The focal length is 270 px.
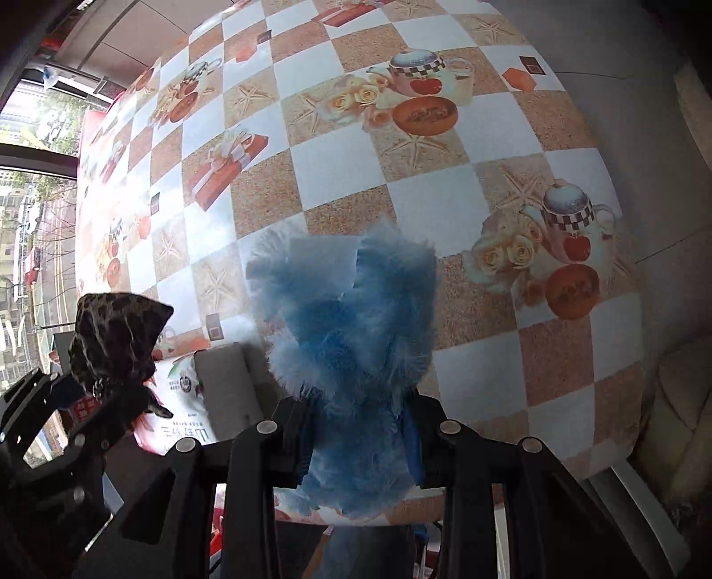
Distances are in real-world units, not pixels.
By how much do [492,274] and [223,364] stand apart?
20.8 cm

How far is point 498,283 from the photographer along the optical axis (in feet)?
0.561

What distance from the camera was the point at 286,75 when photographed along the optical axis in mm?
192

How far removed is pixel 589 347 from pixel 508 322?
0.257 ft

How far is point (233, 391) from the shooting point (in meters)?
0.193

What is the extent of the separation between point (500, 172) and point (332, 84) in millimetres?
161

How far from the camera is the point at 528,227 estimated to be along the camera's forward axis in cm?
16.2

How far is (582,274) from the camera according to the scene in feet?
0.502

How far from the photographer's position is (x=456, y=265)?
17.7 cm

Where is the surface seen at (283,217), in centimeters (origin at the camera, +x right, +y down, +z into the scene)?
(-5.9, -6.8, 20.2)

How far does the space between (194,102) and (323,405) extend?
0.361 metres

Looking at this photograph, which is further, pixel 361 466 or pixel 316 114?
pixel 316 114

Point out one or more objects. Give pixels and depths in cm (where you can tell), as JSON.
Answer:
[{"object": "blue fluffy cloth", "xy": [352, 312], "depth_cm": 8.3}, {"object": "window", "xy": [27, 250]}]

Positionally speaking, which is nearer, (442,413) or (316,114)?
(442,413)

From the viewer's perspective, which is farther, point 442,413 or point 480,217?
point 480,217

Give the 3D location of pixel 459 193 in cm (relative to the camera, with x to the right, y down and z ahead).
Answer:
(7.0, -7.8, 17.2)

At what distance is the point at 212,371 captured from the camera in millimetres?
177

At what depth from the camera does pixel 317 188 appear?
194mm
